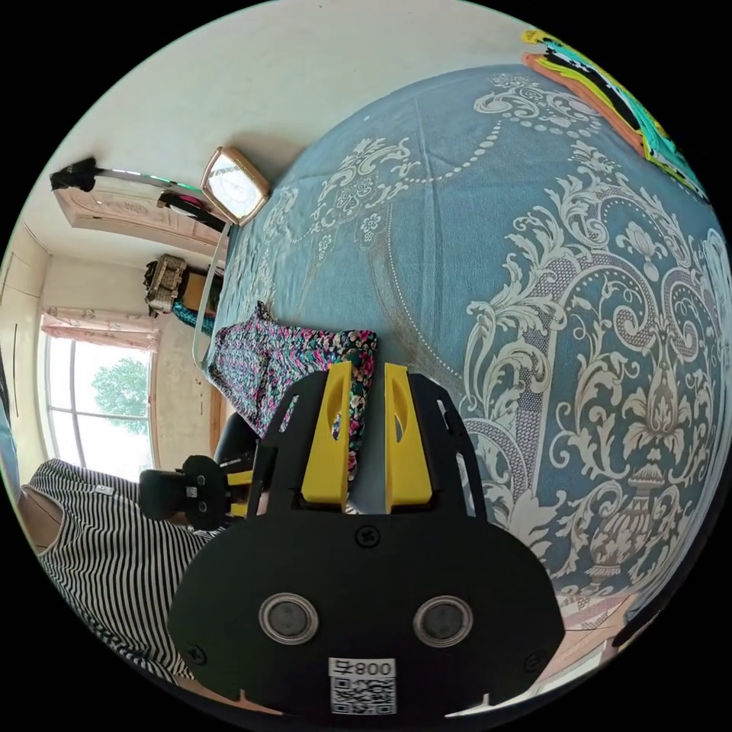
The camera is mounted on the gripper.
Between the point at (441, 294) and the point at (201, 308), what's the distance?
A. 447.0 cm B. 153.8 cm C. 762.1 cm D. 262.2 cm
B.
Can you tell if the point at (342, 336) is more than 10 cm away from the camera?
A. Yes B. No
A.
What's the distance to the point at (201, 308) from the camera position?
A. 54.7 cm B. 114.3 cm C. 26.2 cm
B.
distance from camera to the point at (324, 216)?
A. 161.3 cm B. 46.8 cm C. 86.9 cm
B.
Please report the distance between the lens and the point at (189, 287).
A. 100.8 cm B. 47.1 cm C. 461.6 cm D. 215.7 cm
D.
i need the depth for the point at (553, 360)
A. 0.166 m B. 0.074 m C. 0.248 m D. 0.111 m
A.
